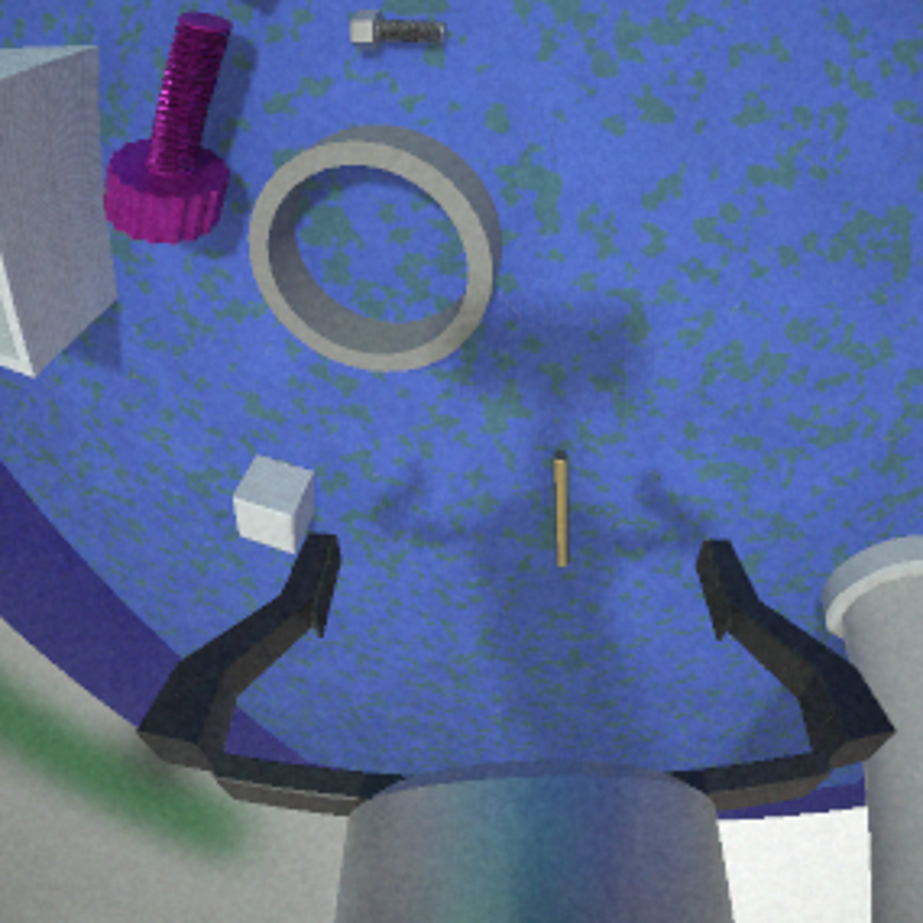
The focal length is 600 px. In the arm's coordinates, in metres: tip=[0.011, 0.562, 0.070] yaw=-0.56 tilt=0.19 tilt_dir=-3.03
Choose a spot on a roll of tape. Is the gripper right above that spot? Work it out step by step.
Roll of tape: pixel (331, 315)
Going straight down, the gripper lands at: (557, 321)
Gap right in the image ≈ -0.091 m
Gap up in the image ≈ -0.002 m
Image right, in the arm's axes = (cos(yaw), sin(yaw)) = (cos(-0.56), sin(-0.56)) = (0.847, -0.531)
Image up, in the arm's axes = (-sin(yaw), cos(yaw)) = (0.531, 0.847)
Move = gap right × image right + gap up × image up = -0.091 × (0.847, -0.531) + (-0.002) × (0.531, 0.847) = (-0.078, 0.047) m
Target = tip + move = (0.011, 0.562) + (-0.078, 0.047) = (-0.067, 0.609) m
Distance to move = √((-0.078)² + 0.047²) = 0.091 m
Lined up (within 0.02 m)? 0.091 ≥ 0.02, so no
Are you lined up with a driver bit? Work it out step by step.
Driver bit: pixel (561, 506)
Going straight down, the gripper lands at: (557, 321)
Gap right in the image ≈ 0.013 m
Gap up in the image ≈ -0.100 m
Image right, in the arm's axes = (cos(yaw), sin(yaw)) = (cos(-0.56), sin(-0.56)) = (0.847, -0.531)
Image up, in the arm's axes = (-sin(yaw), cos(yaw)) = (0.531, 0.847)
Move = gap right × image right + gap up × image up = 0.013 × (0.847, -0.531) + (-0.100) × (0.531, 0.847) = (-0.042, -0.092) m
Target = tip + move = (0.011, 0.562) + (-0.042, -0.092) = (-0.031, 0.470) m
Distance to move = √((-0.042)² + (-0.092)²) = 0.101 m
Lined up (within 0.02 m)? 0.101 ≥ 0.02, so no
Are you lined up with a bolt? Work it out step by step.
Bolt: pixel (393, 30)
Going straight down, the gripper lands at: (557, 321)
Gap right in the image ≈ -0.059 m
Gap up in the image ≈ 0.111 m
Image right, in the arm's axes = (cos(yaw), sin(yaw)) = (cos(-0.56), sin(-0.56)) = (0.847, -0.531)
Image up, in the arm's axes = (-sin(yaw), cos(yaw)) = (0.531, 0.847)
Move = gap right × image right + gap up × image up = -0.059 × (0.847, -0.531) + 0.111 × (0.531, 0.847) = (0.009, 0.125) m
Target = tip + move = (0.011, 0.562) + (0.009, 0.125) = (0.020, 0.687) m
Distance to move = √(0.009² + 0.125²) = 0.125 m
Lined up (within 0.02 m)? 0.125 ≥ 0.02, so no
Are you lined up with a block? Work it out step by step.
Block: pixel (273, 503)
Going straight down, the gripper lands at: (557, 321)
Gap right in the image ≈ -0.133 m
Gap up in the image ≈ -0.106 m
Image right, in the arm's axes = (cos(yaw), sin(yaw)) = (cos(-0.56), sin(-0.56)) = (0.847, -0.531)
Image up, in the arm's axes = (-sin(yaw), cos(yaw)) = (0.531, 0.847)
Move = gap right × image right + gap up × image up = -0.133 × (0.847, -0.531) + (-0.106) × (0.531, 0.847) = (-0.169, -0.019) m
Target = tip + move = (0.011, 0.562) + (-0.169, -0.019) = (-0.158, 0.543) m
Distance to move = √((-0.169)² + (-0.019)²) = 0.170 m
Lined up (within 0.02 m)? 0.170 ≥ 0.02, so no
